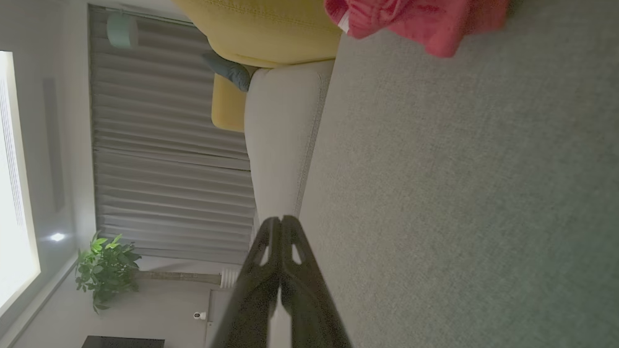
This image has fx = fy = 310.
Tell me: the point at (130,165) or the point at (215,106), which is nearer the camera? The point at (215,106)
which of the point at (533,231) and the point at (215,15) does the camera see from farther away The point at (215,15)
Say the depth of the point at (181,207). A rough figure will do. 4.0 metres
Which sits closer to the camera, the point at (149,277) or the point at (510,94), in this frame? The point at (510,94)
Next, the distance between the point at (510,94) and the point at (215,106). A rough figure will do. 3.0 metres
